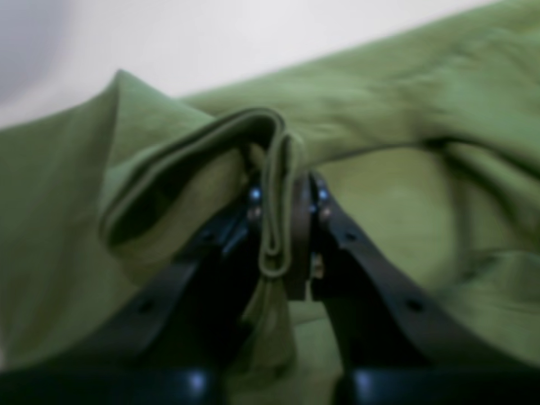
How far off is pixel <84, 172> from whoever took this picture?
~161 millimetres
I'd like the distance from the camera to pixel <68, 115>.
~173 millimetres
Give the depth of pixel <207, 24> relative to the camera.
~196 millimetres
how far pixel <207, 24> from pixel <68, 115>
~99 millimetres
Pixel <75, 50> is how far from the camera?
~196 millimetres
